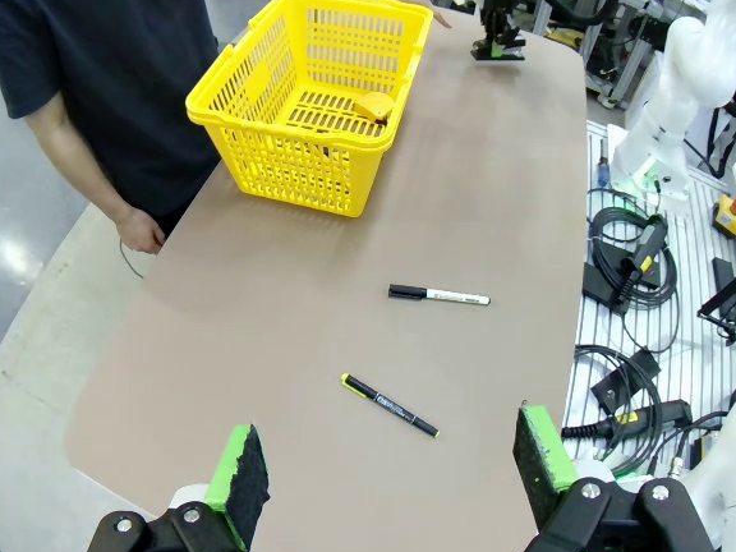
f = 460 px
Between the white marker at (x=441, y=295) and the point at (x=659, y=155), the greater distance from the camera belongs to the point at (x=659, y=155).
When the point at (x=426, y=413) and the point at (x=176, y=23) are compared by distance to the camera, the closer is the point at (x=426, y=413).
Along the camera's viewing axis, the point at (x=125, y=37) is 55.7 centimeters out.
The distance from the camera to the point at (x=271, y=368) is 55.2 centimeters.
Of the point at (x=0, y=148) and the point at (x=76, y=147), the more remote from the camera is the point at (x=0, y=148).
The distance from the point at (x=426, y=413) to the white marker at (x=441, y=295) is 15.9 centimeters.
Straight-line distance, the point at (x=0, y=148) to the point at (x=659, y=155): 300.1 centimeters.
